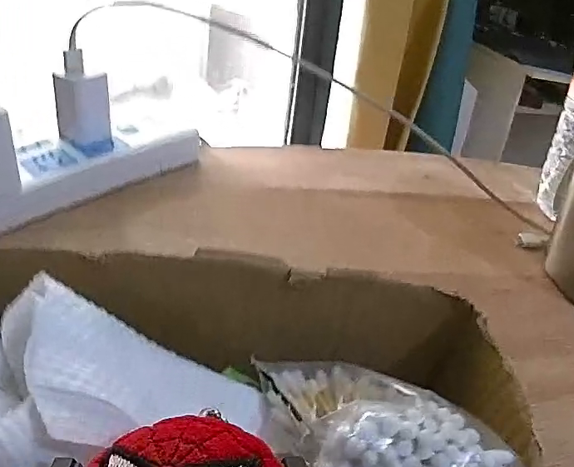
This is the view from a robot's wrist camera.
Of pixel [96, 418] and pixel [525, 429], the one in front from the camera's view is pixel [96, 418].
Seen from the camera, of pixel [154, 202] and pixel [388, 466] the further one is pixel [154, 202].
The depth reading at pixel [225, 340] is 7.9 inches.
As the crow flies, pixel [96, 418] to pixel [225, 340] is 3.2 inches.
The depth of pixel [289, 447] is 6.7 inches.
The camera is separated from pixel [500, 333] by 11.3 inches.
